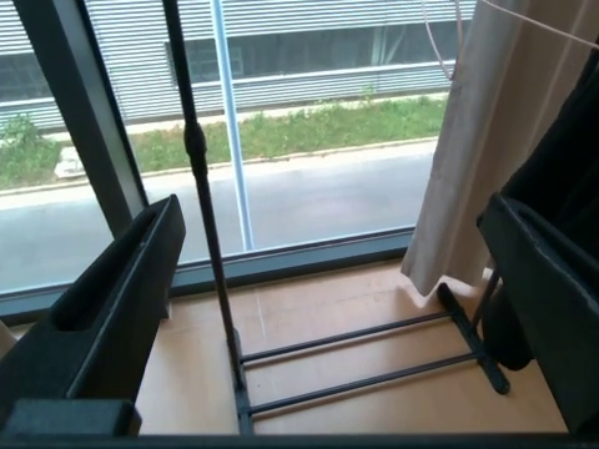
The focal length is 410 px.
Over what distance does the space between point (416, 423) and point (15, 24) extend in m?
1.46

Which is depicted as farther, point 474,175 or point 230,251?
point 230,251

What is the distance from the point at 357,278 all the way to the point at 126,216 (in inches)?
33.02

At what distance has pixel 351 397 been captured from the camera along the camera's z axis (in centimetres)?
119.1

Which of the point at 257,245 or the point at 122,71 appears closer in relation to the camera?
the point at 122,71

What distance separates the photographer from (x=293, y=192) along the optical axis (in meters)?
1.53

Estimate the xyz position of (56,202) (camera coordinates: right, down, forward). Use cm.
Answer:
(-79.8, -7.2, 134.1)

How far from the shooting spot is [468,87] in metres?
1.02

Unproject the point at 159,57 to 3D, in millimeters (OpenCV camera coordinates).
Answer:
(-391, -464, 1134)

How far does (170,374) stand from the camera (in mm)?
1258

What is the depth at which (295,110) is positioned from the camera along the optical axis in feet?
4.34

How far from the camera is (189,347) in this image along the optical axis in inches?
52.24

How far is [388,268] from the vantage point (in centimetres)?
158.6

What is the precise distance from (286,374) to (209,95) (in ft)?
2.89

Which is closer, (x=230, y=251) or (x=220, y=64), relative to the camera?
(x=220, y=64)

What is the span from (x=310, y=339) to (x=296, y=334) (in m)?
0.05

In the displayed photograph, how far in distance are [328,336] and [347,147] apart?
657 millimetres

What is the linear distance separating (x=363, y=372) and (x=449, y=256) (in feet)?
1.55

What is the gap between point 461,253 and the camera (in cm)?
133.8

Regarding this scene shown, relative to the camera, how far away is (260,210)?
1545mm

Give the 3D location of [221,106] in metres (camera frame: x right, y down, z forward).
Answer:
(-0.242, -0.365, 1.263)
